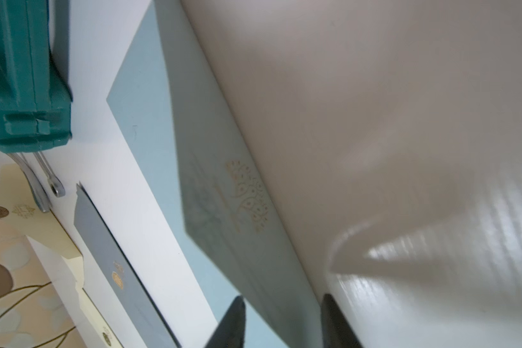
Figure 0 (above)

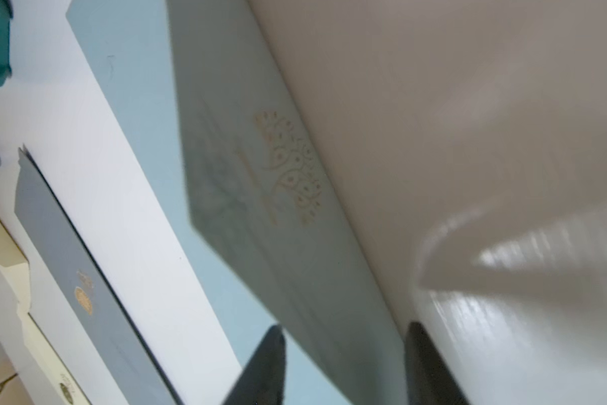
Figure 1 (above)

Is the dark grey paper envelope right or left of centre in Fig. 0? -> Left.
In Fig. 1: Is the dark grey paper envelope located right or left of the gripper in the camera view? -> Left.
